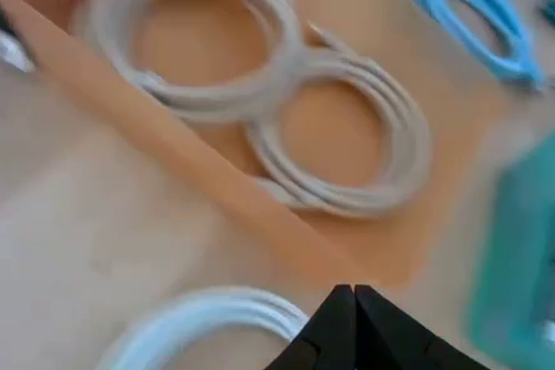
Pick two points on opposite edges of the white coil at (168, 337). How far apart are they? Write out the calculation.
Actual size: about 9.9 cm
Edges: (102, 358), (289, 301)
Size in pixels = sqrt((289 - 102)^2 + (358 - 301)^2) = 195 px
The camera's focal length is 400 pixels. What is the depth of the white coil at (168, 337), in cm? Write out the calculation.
Depth = focal length * actual size / size in pixels = 400 * 9.9 / 195 = 20.3 cm
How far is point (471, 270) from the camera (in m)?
0.308
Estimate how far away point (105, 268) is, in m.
0.213
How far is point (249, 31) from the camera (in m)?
0.290
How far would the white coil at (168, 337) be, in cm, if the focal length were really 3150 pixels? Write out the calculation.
Depth = focal length * actual size / size in pixels = 3150 * 9.9 / 195 = 159.9 cm
